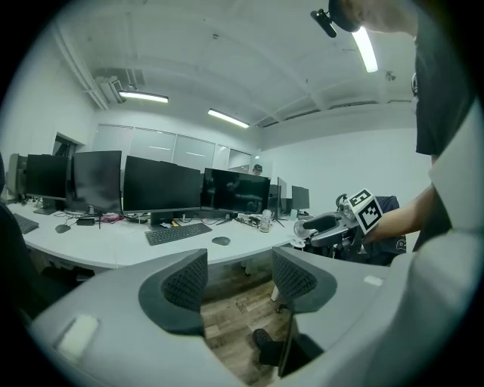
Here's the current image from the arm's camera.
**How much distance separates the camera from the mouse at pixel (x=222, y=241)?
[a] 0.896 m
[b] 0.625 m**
b

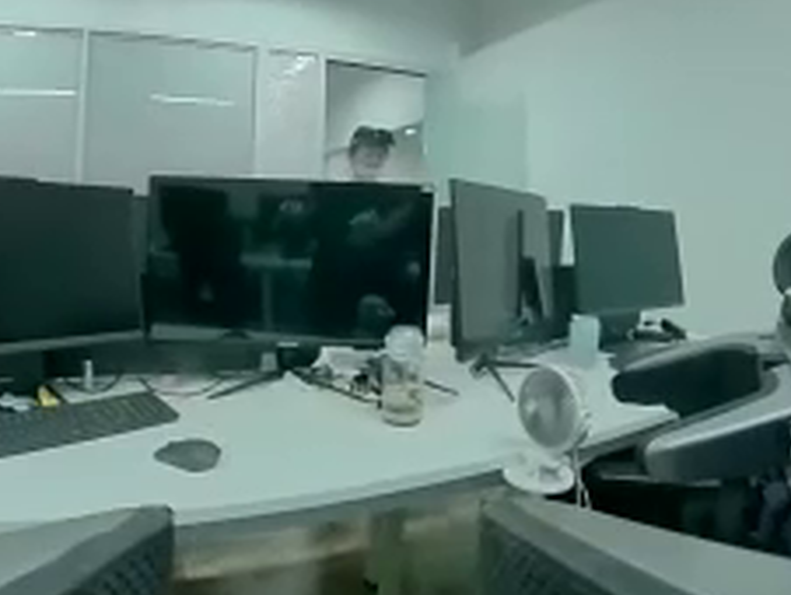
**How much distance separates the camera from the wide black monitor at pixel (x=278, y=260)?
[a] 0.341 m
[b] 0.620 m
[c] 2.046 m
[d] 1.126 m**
d

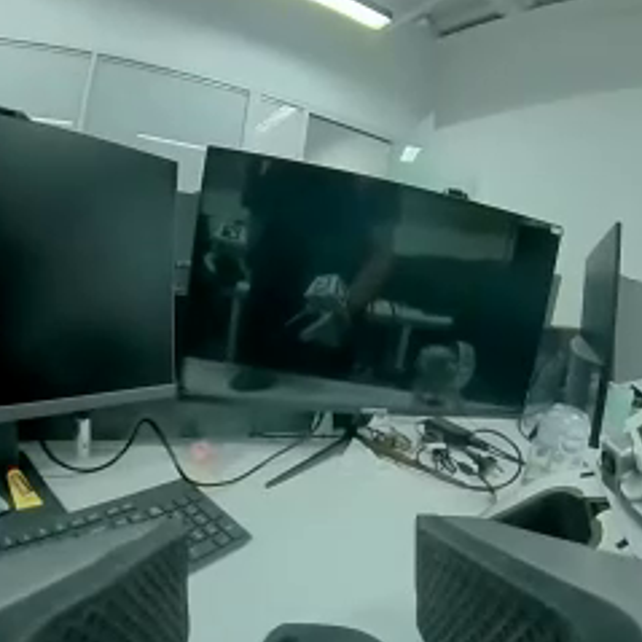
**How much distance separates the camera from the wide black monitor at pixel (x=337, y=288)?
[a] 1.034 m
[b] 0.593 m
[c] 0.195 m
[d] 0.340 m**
b

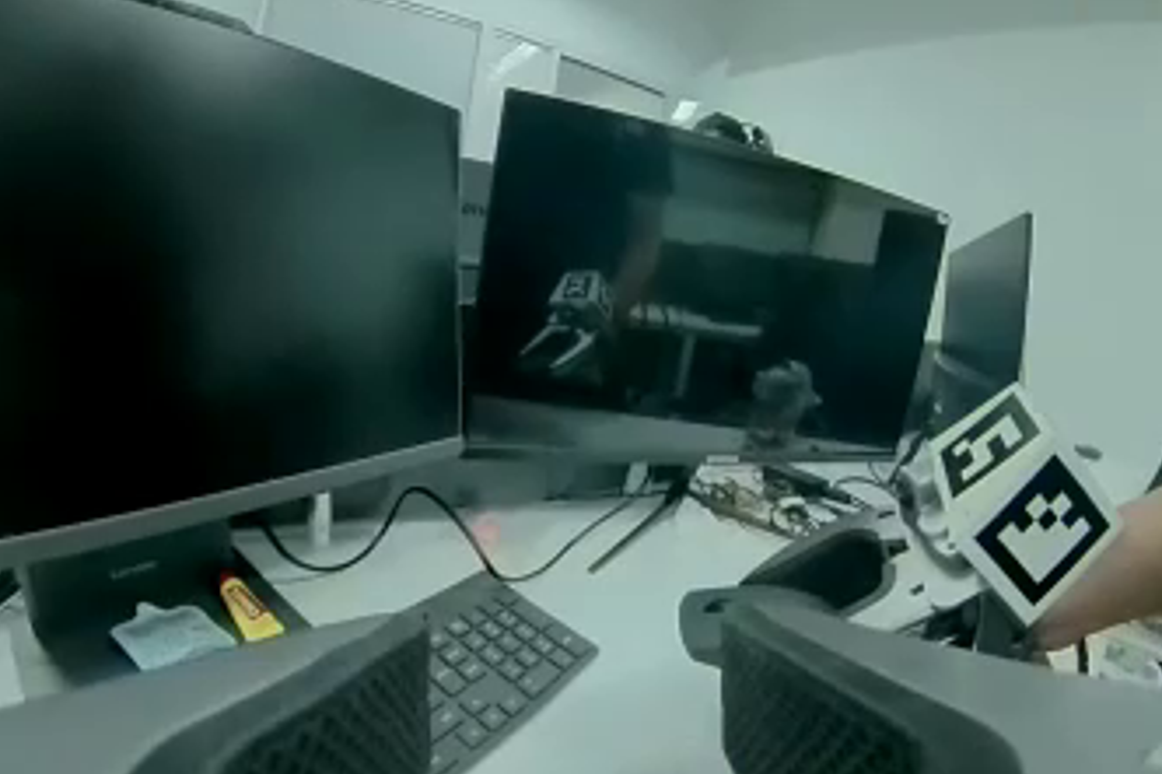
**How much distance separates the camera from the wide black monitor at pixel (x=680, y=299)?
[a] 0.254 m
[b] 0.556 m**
b

